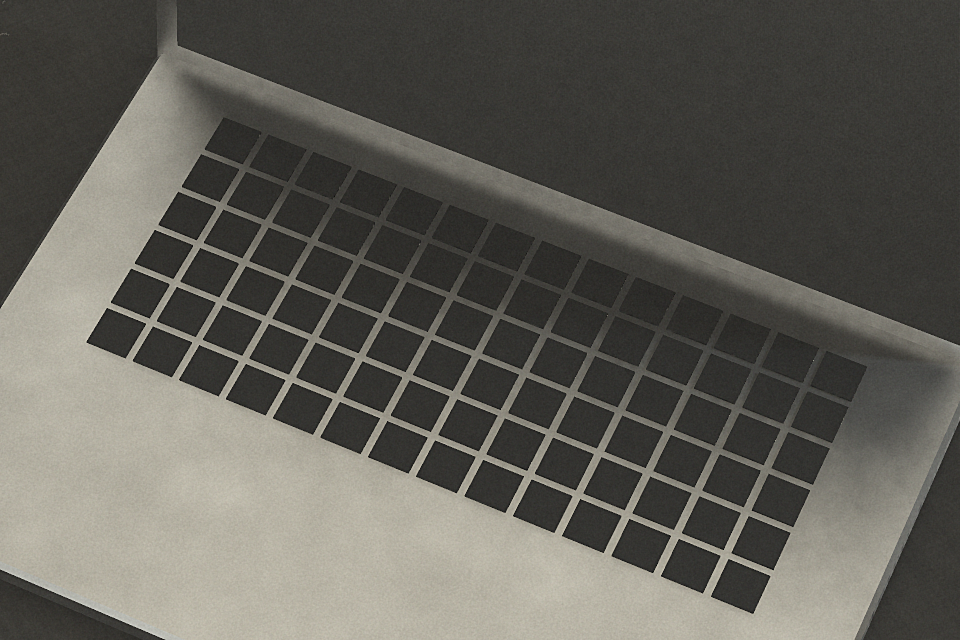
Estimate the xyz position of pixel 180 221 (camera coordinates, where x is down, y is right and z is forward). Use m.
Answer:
(-0.037, -0.112, 1.253)

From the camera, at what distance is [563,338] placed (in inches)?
48.39

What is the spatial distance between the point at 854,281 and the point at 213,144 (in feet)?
0.816

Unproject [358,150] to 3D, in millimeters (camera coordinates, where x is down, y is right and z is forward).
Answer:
(-64, -46, 1272)

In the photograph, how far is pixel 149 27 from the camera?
1.317m

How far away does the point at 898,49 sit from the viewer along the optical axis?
1.123 m

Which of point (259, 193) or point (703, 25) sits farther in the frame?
point (259, 193)

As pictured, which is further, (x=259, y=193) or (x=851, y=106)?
(x=259, y=193)

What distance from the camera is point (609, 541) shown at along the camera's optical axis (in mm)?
1185

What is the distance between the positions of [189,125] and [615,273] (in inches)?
6.86

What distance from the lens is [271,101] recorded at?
1.284m

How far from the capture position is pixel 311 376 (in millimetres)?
1218

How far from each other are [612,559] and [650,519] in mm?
21

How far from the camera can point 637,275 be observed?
124.4 centimetres

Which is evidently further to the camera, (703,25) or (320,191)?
(320,191)

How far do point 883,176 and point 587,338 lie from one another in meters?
0.130

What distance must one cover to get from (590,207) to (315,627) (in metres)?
0.199

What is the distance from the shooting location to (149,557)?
117.8cm

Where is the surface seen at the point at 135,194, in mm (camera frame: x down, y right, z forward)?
(-47, -130, 1260)

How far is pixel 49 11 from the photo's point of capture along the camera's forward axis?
1320mm

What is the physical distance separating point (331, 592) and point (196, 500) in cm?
6.1
